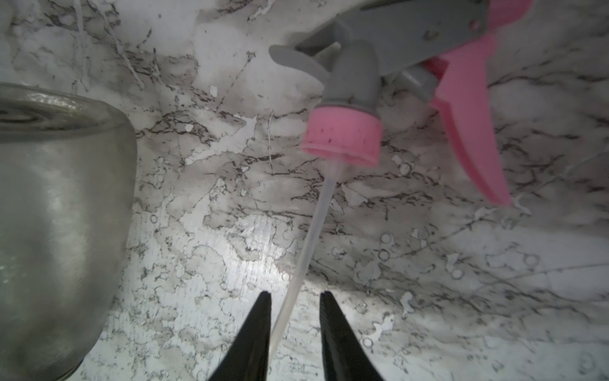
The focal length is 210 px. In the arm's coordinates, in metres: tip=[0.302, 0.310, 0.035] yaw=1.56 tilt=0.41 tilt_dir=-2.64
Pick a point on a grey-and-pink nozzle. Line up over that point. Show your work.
Grey-and-pink nozzle: at (362, 99)
Going straight down, the gripper lands at: (306, 282)
Gap right in the image: about 0.024 m
Gap up in the image: about 0.081 m
Image right, in the arm's axes = (cos(yaw), sin(yaw)) = (cos(1.56), sin(1.56)) = (0.011, 1.000)
Image up, in the arm's axes = (-sin(yaw), cos(yaw)) = (-1.000, 0.011)
Move = gap right * image right + gap up * image up = 0.024 * (0.011, 1.000) + 0.081 * (-1.000, 0.011) = (-0.081, 0.025) m
Target = tip + move = (0.302, 0.310) + (-0.081, 0.025) = (0.221, 0.335) m
Distance to move = sqrt((-0.081)^2 + 0.025^2) = 0.085 m
Lined up before the move (within 0.02 m)? 0.085 >= 0.02, so no
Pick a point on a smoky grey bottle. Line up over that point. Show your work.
Smoky grey bottle: at (56, 214)
Going straight down, the gripper lands at: (306, 282)
Gap right in the image: about -0.105 m
Gap up in the image: about 0.038 m
Image right, in the arm's axes = (cos(yaw), sin(yaw)) = (cos(1.56), sin(1.56)) = (0.011, 1.000)
Image up, in the arm's axes = (-sin(yaw), cos(yaw)) = (-1.000, 0.011)
Move = gap right * image right + gap up * image up = -0.105 * (0.011, 1.000) + 0.038 * (-1.000, 0.011) = (-0.039, -0.105) m
Target = tip + move = (0.302, 0.310) + (-0.039, -0.105) = (0.263, 0.205) m
Distance to move = sqrt((-0.039)^2 + (-0.105)^2) = 0.112 m
Lined up before the move (within 0.02 m)? 0.112 >= 0.02, so no
